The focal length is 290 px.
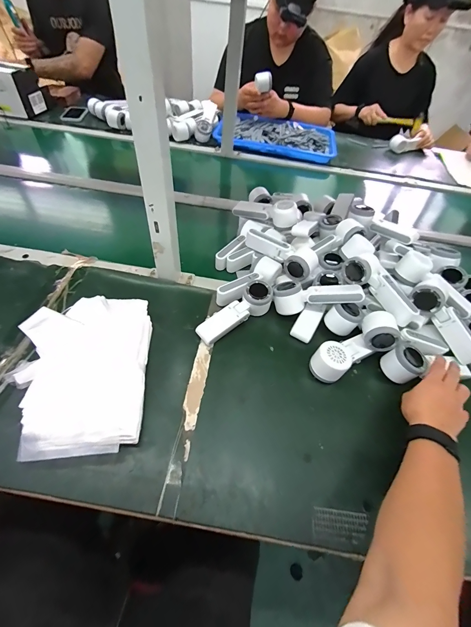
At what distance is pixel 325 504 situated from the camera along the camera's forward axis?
1.313 feet

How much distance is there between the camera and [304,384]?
50.8 cm

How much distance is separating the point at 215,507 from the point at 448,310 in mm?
521

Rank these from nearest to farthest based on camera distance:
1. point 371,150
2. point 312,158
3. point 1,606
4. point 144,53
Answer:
point 144,53 < point 1,606 < point 312,158 < point 371,150

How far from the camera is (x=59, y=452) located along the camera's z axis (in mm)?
387

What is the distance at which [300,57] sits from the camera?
4.190 feet

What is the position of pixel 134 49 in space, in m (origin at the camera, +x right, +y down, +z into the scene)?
(-0.117, -0.307, 0.333)

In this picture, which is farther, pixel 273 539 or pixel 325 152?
pixel 325 152

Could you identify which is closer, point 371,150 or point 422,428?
point 422,428

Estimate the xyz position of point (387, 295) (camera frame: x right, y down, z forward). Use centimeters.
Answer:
(28.9, -3.5, 54.6)

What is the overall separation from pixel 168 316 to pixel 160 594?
48.1cm

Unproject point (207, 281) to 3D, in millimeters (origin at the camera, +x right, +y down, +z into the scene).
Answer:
(-61, -72, 637)

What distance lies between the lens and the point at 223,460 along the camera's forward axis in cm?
42.7

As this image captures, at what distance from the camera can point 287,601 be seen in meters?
0.85

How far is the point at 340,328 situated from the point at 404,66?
145.6 centimetres

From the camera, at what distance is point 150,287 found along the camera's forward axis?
0.59 metres

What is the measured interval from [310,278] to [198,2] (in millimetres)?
2170

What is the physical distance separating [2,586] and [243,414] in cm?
51.6

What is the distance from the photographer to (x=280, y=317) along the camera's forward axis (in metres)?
0.59

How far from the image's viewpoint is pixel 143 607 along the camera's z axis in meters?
0.46

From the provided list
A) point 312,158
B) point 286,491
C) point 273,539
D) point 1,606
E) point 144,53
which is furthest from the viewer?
point 312,158

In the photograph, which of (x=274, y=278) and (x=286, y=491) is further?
(x=274, y=278)

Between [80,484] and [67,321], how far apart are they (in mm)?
239
